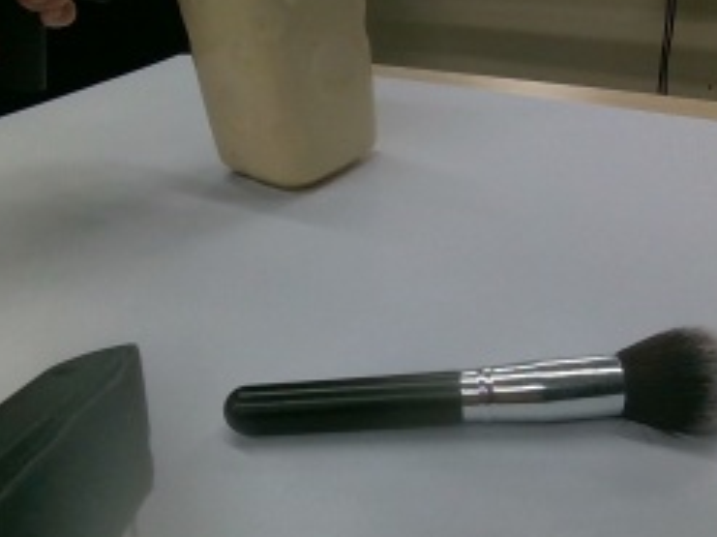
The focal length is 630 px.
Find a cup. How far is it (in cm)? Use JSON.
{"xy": [274, 27], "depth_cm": 31.0}
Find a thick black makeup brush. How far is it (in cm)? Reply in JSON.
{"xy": [666, 384], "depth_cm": 19.0}
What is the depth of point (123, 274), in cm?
30.9
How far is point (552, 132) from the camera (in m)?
0.41
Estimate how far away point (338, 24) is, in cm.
33.2
